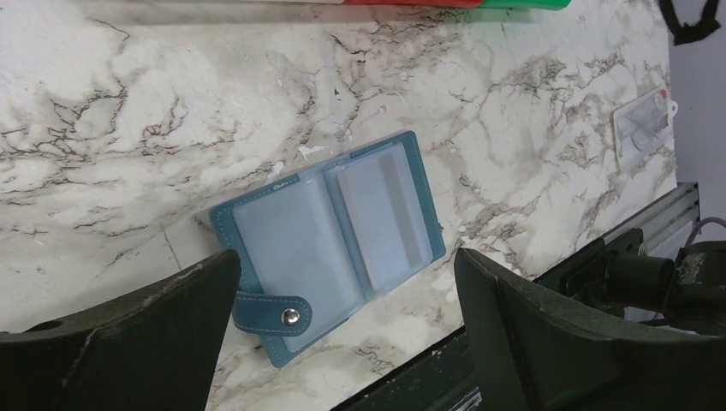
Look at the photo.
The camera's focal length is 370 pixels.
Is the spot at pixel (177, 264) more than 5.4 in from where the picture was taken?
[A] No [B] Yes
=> B
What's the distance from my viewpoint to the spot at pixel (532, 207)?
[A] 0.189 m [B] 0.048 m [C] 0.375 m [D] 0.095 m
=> C
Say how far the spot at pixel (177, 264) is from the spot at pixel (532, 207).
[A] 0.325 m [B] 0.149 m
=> A
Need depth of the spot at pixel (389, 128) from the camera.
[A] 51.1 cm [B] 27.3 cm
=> B
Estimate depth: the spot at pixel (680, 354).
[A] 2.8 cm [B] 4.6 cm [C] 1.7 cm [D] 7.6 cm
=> B
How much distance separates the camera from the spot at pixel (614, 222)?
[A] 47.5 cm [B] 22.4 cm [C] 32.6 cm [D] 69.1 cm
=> A
